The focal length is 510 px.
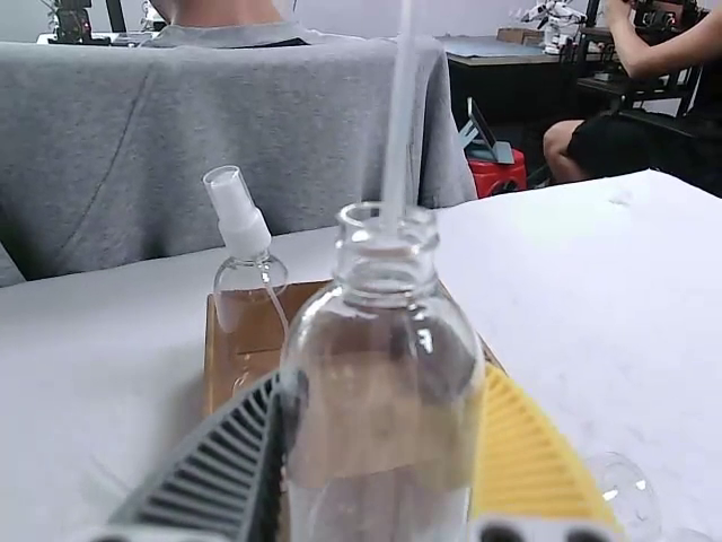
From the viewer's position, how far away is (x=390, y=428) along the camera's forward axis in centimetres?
10.0

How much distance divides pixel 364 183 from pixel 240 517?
0.453 metres

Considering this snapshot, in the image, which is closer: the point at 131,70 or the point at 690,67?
the point at 131,70

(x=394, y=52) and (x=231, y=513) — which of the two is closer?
(x=231, y=513)

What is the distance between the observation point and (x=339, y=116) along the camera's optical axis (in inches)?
17.90

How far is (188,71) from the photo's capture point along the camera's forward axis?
38.7 centimetres

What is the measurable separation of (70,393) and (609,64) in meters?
2.152

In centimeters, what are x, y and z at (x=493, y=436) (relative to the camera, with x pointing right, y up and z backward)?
(2.5, -3.1, -9.8)

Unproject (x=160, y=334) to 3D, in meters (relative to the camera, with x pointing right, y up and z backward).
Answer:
(-0.153, -0.047, -0.387)

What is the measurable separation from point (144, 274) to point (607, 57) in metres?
2.027

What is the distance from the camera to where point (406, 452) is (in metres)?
0.101

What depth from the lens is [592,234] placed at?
0.535 m

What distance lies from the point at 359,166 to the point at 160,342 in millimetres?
243

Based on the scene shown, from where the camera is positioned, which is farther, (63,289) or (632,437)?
(63,289)

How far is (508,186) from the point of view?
1.616 m

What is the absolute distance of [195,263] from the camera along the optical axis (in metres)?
0.473

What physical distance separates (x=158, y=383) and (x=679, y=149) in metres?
1.515

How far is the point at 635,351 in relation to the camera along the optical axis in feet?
1.220

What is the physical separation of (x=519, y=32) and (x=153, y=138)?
2.157 meters

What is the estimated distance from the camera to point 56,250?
43.0 cm

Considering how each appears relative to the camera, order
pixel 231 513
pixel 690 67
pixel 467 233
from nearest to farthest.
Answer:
pixel 231 513 < pixel 467 233 < pixel 690 67

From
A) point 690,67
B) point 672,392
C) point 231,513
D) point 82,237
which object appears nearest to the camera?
point 231,513

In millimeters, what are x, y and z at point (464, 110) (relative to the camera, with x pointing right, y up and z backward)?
(361, 574, -1805)
